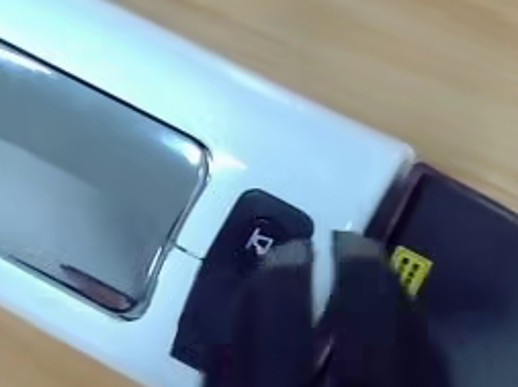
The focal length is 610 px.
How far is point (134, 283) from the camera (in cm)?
15.3
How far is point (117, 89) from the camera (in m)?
0.156
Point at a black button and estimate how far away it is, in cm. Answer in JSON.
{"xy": [263, 224], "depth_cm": 14.8}
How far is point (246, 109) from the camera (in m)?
0.161
